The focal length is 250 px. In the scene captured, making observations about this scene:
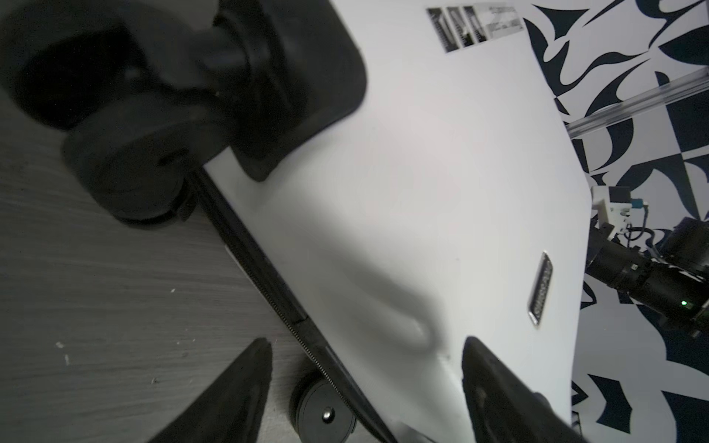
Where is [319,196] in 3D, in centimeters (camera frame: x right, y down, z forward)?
(-1.7, -0.6, 10.2)

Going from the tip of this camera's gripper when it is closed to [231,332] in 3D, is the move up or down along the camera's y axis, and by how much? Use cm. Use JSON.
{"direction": "down", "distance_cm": 5.7}

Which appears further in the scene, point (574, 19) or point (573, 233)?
point (574, 19)

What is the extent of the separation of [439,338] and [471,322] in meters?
0.020

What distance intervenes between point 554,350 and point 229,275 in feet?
0.913

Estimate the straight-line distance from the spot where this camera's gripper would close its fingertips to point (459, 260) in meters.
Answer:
0.062

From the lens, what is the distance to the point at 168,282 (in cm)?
21.9

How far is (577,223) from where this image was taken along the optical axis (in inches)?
9.96

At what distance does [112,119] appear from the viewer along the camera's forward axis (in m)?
0.081

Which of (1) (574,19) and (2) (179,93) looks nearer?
(2) (179,93)

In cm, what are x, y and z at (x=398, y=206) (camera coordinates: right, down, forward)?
(1.5, -0.2, 10.5)

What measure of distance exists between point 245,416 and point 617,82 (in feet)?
3.155

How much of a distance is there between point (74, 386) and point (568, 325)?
14.57 inches

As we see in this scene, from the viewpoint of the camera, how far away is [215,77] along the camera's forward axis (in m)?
0.097

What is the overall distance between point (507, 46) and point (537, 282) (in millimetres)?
198

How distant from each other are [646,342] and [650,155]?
0.430 metres

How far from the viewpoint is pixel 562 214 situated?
230 millimetres

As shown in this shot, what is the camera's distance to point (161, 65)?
84 mm

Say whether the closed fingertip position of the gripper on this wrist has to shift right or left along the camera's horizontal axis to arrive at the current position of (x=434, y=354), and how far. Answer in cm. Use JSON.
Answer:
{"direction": "right", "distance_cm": 3.4}

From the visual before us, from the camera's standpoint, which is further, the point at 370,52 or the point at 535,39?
the point at 535,39

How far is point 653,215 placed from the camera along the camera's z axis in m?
0.610

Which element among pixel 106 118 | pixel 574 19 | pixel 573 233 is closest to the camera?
pixel 106 118

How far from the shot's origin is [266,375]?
0.095 m

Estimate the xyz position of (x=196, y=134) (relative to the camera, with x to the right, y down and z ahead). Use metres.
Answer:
(-0.067, -0.030, 0.100)

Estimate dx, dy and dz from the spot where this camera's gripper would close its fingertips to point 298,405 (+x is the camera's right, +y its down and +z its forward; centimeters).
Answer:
(-6.3, 13.0, 15.5)

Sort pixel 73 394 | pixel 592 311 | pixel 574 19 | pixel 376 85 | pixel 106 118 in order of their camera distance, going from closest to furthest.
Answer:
pixel 106 118 → pixel 376 85 → pixel 73 394 → pixel 574 19 → pixel 592 311

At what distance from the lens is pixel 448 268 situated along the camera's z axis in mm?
116
